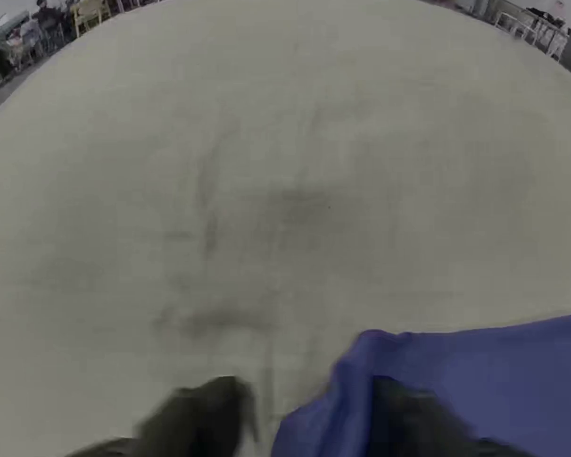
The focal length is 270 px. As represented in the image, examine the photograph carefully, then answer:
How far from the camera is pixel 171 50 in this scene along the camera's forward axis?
0.285 m

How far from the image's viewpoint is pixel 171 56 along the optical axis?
28.0cm

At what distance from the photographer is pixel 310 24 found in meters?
0.278

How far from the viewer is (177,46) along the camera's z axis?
28.7 cm

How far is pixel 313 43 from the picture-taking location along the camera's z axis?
268 millimetres
